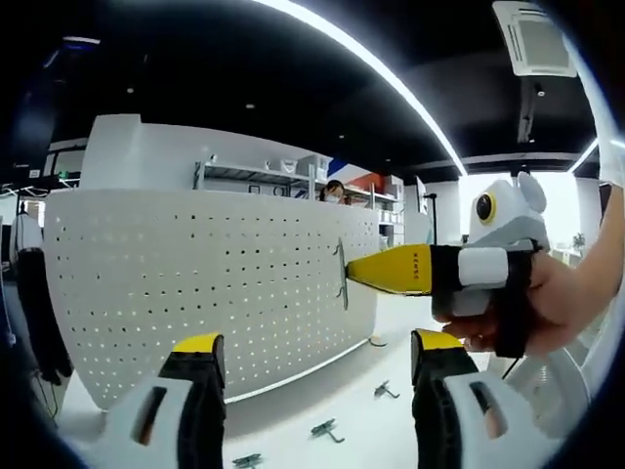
**Is the separation between point [167, 150] and the camera under 3000 millimeters?
Options: Yes | No**
Yes

**Is the separation between point [323, 215] and the camera under 810 millimeters?
Options: No | Yes**
Yes

**Is the separation between point [482, 321] and the camera under 60 millimeters?
Options: Yes | No**
No

**Is the separation between point [161, 234] and the camera under 100 millimeters?
Options: No | Yes**
No

**Is the separation between point [198, 278] and the camera under 490 millimeters?
Options: No | Yes**
Yes

